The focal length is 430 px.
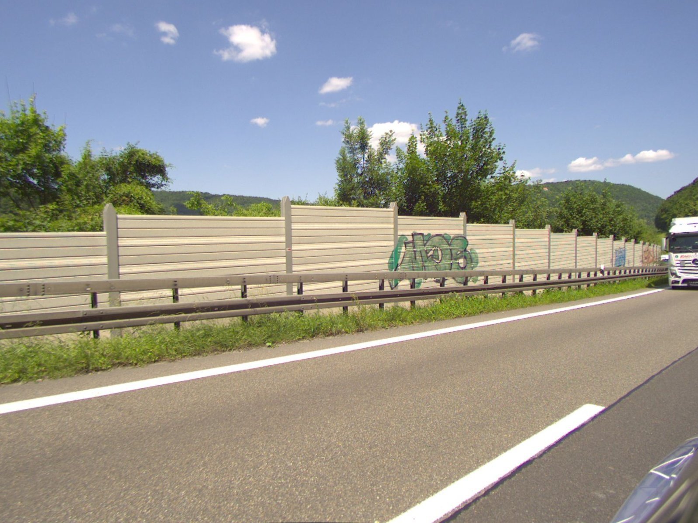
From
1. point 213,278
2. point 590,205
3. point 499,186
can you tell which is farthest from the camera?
point 590,205

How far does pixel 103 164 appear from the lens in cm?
1336

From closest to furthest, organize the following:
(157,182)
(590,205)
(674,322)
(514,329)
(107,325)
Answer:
(107,325) < (514,329) < (674,322) < (157,182) < (590,205)

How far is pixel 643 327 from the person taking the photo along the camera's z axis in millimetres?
9987

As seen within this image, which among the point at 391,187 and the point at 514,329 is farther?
the point at 391,187

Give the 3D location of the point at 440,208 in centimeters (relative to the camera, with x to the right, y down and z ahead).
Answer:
(390, -218, 1896)

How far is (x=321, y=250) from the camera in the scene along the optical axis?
441 inches

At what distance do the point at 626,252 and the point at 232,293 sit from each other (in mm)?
33075

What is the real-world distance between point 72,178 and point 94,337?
7961mm

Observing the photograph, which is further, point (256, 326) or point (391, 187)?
point (391, 187)

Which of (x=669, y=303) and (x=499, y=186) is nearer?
(x=669, y=303)

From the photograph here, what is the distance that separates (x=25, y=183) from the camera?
1241 centimetres

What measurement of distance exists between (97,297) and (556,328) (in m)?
8.91

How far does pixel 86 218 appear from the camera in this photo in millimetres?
9919

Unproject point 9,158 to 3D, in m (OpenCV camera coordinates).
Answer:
(-9.94, -2.91, 11.95)

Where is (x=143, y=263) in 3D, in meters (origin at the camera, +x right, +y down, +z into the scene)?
(-3.97, 0.03, 8.07)

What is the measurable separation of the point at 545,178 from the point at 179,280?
26.7 metres

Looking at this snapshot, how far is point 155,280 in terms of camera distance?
6.88 m

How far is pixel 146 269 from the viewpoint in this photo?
813cm

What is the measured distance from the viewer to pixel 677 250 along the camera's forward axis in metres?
25.4

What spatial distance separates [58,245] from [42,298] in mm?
904

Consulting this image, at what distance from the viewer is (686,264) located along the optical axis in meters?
25.0

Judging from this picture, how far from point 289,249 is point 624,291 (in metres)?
19.4
